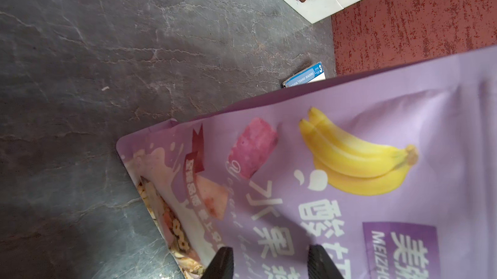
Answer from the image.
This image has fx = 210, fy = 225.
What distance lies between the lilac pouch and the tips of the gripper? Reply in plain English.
The separation between the fingertips and the lilac pouch measures 6.7 cm.
